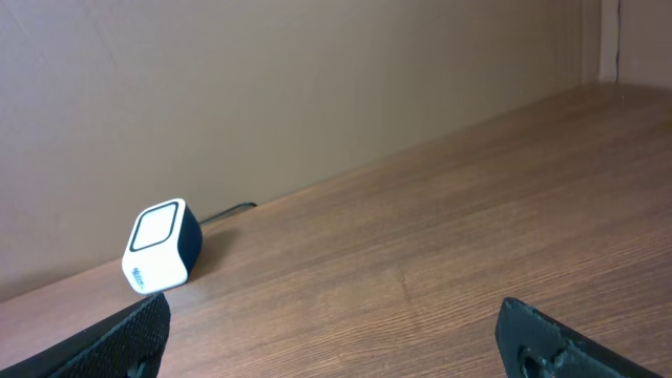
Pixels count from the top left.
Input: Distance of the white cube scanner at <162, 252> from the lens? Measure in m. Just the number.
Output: 0.468
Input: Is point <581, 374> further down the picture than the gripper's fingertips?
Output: yes
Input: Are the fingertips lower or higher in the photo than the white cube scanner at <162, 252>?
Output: lower
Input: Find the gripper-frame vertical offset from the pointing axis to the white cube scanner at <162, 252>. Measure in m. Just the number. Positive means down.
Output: +0.204
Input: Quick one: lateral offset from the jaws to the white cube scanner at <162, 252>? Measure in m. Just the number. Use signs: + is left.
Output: +0.238
